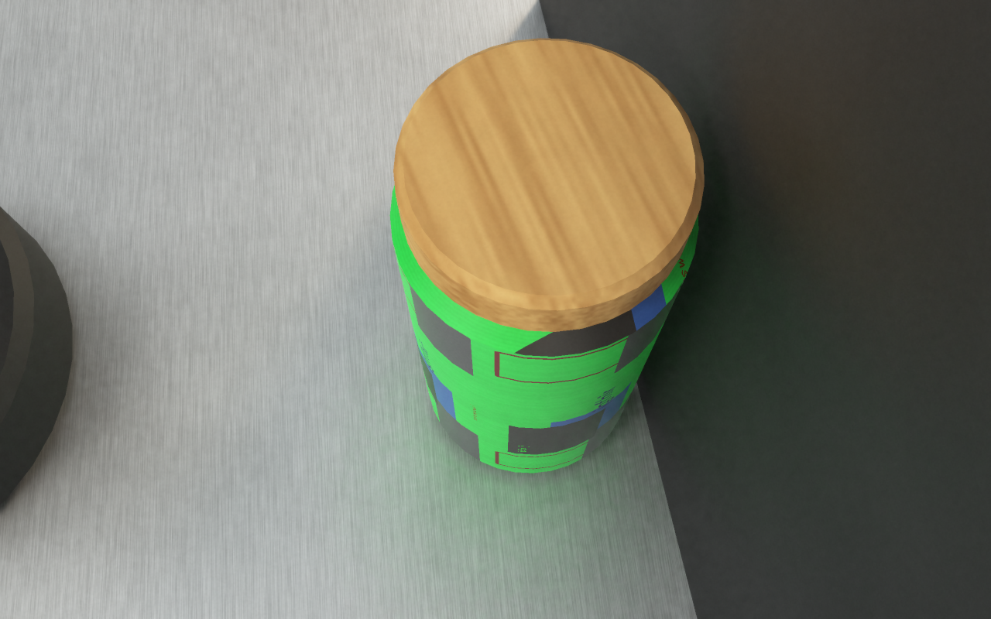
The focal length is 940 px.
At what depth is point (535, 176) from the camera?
173 mm

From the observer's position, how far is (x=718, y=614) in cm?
24.9

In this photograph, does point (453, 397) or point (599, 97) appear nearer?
point (599, 97)

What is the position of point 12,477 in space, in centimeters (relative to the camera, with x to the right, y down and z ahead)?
(-14.4, 5.0, 28.1)

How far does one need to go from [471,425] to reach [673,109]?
4.23 inches

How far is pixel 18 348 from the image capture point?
0.270 m

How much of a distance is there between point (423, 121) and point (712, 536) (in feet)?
0.433

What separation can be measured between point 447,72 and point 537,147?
0.080ft

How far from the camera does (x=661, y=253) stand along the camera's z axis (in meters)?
0.168

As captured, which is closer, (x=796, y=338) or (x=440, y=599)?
(x=796, y=338)

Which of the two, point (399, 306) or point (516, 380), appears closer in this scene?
point (516, 380)

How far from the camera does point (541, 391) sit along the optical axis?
20.4 cm

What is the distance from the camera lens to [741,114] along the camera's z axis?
0.551 feet

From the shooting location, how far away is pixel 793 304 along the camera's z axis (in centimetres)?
15.9

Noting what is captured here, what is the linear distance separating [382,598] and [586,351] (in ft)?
0.433

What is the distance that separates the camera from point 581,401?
0.710 ft

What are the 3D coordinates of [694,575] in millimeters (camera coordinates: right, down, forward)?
(57, 76, 269)

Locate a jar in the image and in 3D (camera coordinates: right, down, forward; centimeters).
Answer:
(542,242), at (0.8, -1.2, 16.9)
